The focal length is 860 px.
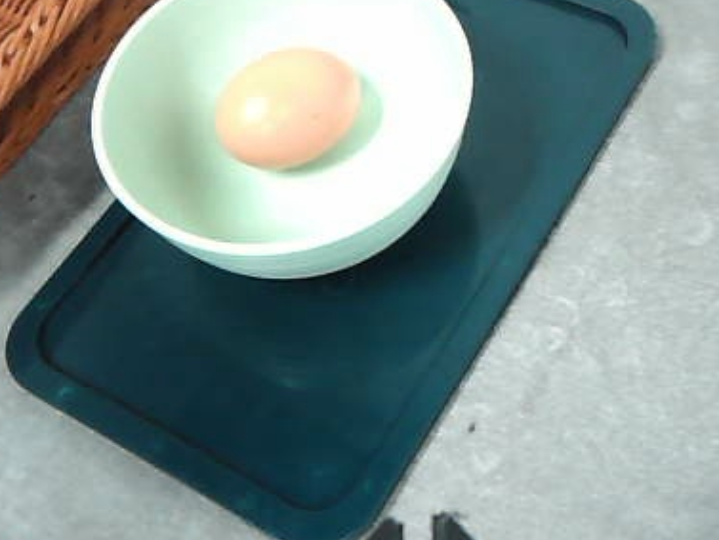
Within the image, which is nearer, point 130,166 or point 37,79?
point 130,166

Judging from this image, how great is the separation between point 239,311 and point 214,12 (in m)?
0.113

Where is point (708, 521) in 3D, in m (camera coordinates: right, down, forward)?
(0.116, 0.083, 0.275)

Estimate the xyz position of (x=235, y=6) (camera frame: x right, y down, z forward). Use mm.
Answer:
(-46, -99, 341)

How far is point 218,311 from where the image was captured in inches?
13.36

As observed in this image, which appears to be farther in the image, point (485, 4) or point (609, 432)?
point (485, 4)

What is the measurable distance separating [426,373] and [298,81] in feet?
0.404

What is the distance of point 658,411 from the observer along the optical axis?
296 mm

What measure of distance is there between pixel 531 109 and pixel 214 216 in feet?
0.454

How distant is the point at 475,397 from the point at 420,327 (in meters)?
0.034

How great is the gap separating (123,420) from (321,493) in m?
0.080

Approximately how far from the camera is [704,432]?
290 mm

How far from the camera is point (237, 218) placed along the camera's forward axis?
1.117 feet

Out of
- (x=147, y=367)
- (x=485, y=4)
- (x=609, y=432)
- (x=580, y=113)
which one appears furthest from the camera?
(x=485, y=4)

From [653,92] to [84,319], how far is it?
0.250 metres

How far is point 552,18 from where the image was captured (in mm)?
387

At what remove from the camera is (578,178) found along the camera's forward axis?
0.341 m

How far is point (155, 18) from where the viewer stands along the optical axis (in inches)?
12.96

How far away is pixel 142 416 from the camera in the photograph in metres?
0.322

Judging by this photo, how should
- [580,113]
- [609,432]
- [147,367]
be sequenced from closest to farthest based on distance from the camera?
[609,432] < [147,367] < [580,113]

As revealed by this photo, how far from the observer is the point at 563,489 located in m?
0.288

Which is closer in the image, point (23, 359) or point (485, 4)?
point (23, 359)

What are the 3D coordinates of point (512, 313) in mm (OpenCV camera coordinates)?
(58, 17, 323)
